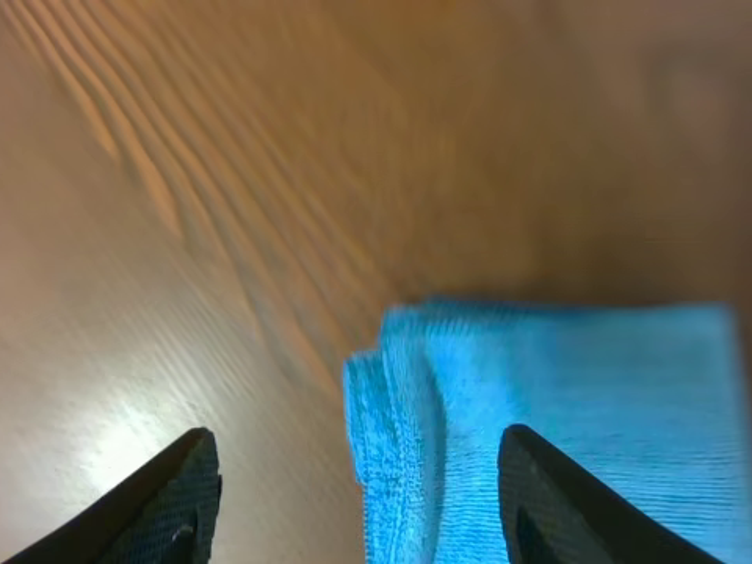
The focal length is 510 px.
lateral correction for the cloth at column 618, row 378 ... right
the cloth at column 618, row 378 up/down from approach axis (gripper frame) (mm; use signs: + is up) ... -46
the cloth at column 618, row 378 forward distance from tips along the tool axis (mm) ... 93
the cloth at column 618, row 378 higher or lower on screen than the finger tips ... higher
